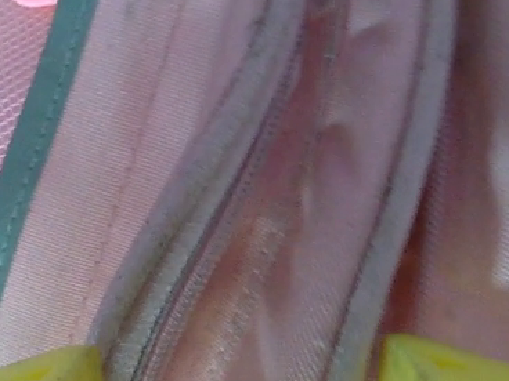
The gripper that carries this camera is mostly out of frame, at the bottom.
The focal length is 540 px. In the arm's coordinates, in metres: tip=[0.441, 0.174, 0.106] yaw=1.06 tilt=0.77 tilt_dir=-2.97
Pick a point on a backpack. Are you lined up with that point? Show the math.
Backpack: at (266, 236)
Where the gripper would land if lowered vertically: (242, 362)
Offset right in the image: about 0.004 m
Offset up in the image: about 0.022 m
Image right, in the arm's axes = (cos(yaw), sin(yaw)) = (cos(1.06), sin(1.06)) = (0.489, 0.872)
Image up, in the arm's axes = (-sin(yaw), cos(yaw)) = (-0.872, 0.489)
Move = offset right * image right + offset up * image up = 0.004 * (0.489, 0.872) + 0.022 * (-0.872, 0.489) = (-0.017, 0.014) m
New position = tip + move = (0.441, 0.174) + (-0.017, 0.014) = (0.424, 0.188) m
Length of the move = sqrt((-0.017)^2 + 0.014^2) = 0.022 m
Lined up (within 0.02 m)? 0.022 >= 0.02, so no
